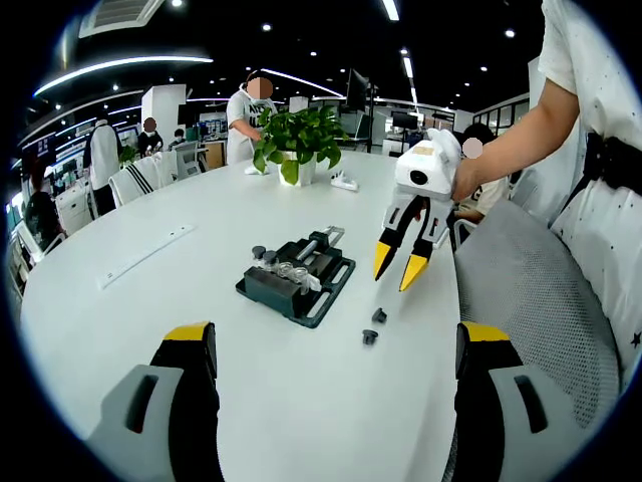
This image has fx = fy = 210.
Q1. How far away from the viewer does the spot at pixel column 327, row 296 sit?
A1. roughly 29.0 centimetres

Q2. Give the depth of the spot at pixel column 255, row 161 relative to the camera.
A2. roughly 66.5 centimetres

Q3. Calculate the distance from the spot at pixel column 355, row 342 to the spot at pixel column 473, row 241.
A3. roughly 30.8 centimetres

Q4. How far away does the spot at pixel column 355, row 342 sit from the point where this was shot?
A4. roughly 22.5 centimetres

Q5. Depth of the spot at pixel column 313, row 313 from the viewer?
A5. roughly 25.8 centimetres

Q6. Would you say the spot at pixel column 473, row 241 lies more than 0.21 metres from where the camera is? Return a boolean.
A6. true

